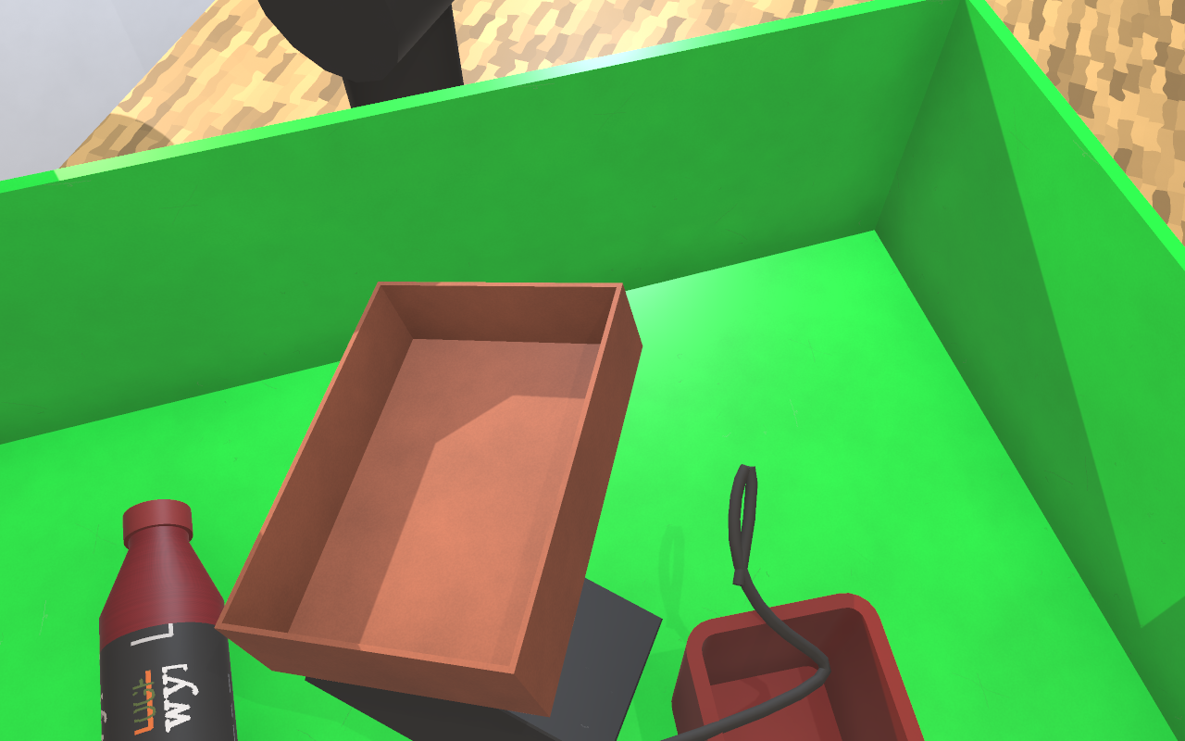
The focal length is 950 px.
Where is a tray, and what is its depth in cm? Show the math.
Location: (446, 495)
Edge pixels: (378, 687), (479, 283)
Apparent span = √((479 - 378)² + (687 - 283)²) = 416 px
Physical span ≈ 16.2 cm
Depth = focal length × physical span / apparent span = 950 × 16.2 / 416 = 37.0 cm
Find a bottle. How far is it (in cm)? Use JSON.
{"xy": [164, 637], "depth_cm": 40.0}
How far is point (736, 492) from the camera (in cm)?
36.9
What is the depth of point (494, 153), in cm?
43.7
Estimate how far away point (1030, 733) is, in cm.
42.6
